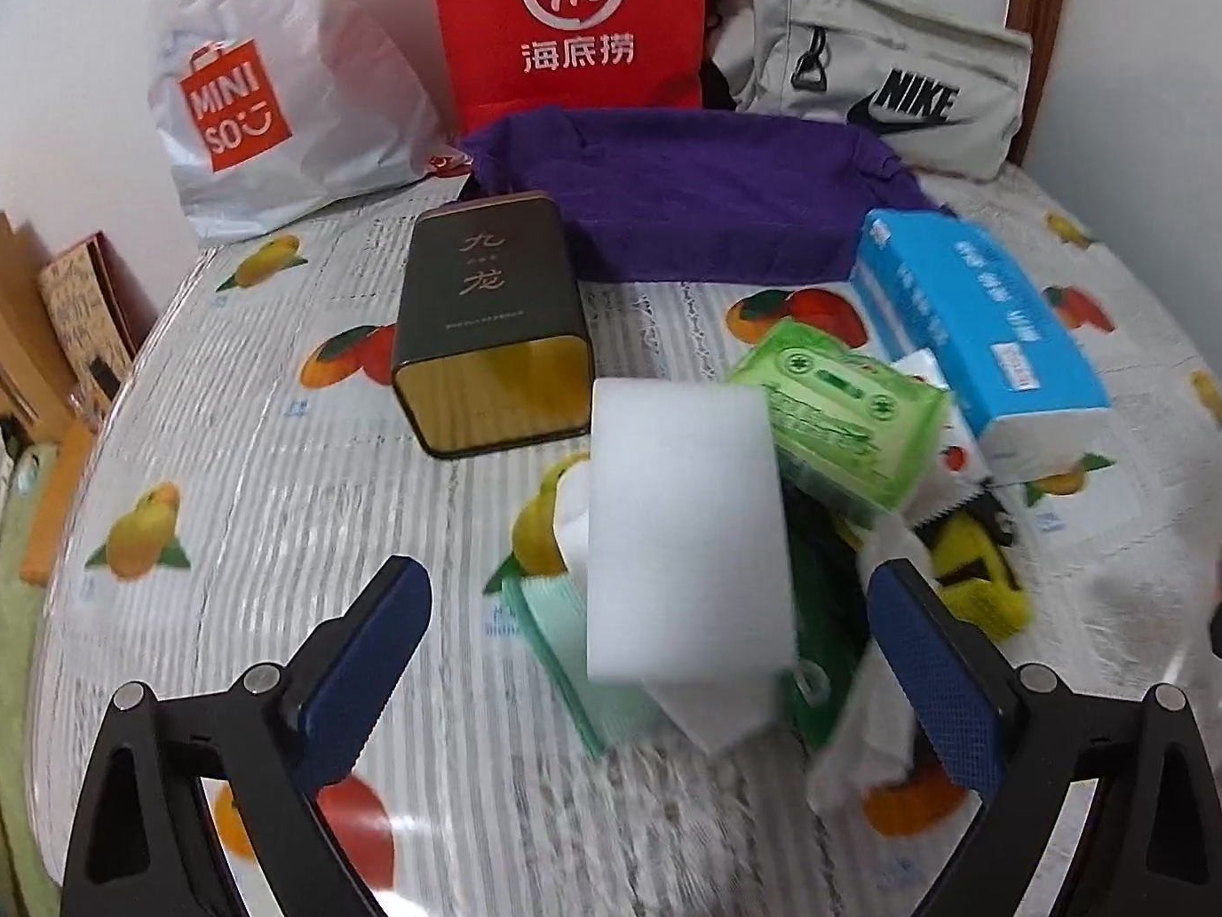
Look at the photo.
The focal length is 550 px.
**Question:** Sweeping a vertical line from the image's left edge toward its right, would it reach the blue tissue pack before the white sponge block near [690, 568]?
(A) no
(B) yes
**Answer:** A

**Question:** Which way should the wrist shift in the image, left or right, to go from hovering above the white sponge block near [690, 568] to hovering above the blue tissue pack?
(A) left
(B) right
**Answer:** B

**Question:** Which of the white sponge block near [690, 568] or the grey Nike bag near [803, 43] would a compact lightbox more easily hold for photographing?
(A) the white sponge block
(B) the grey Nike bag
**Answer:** A

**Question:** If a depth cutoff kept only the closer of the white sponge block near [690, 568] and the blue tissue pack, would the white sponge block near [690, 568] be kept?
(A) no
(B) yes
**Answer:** B

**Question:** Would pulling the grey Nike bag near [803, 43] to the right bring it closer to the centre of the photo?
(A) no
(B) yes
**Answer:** A

